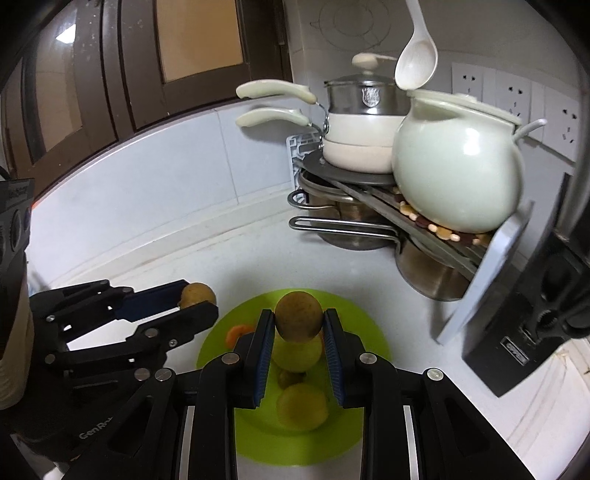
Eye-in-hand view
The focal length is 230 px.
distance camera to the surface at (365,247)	373 millimetres
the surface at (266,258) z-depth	394 millimetres
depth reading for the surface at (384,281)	324 millimetres
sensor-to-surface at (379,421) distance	47 millimetres
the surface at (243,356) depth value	81 millimetres
